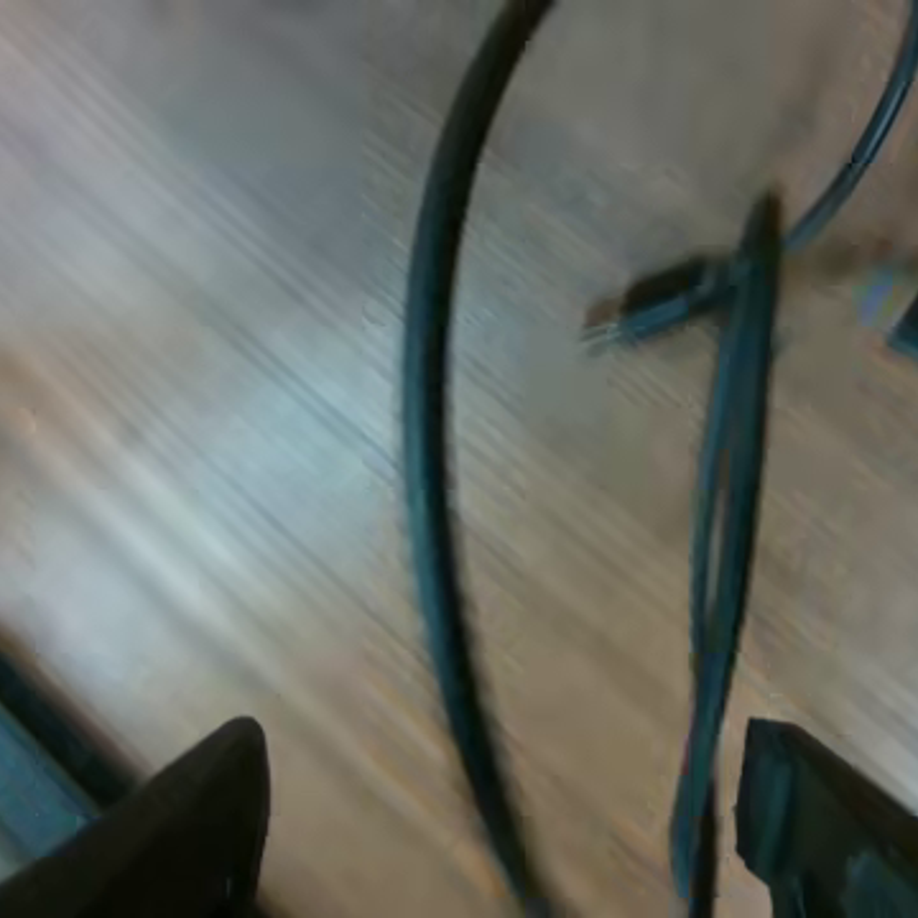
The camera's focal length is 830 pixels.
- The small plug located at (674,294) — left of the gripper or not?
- no
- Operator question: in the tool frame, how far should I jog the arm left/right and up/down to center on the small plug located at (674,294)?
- right: 1.3 in and up: 1.2 in
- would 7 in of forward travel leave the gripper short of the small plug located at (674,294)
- no
